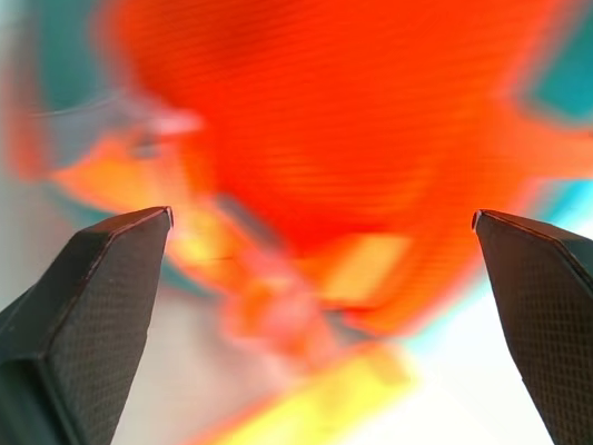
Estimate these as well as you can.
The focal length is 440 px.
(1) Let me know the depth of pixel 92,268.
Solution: 2.6 in.
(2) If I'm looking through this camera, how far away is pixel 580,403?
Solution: 2.6 in.
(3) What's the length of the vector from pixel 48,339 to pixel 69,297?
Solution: 0.3 in.
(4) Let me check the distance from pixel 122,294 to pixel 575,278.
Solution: 2.9 in.
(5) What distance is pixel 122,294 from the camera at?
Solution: 3.0 in.
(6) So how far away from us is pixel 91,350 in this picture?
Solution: 2.6 in.
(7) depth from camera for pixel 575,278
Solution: 2.6 in.
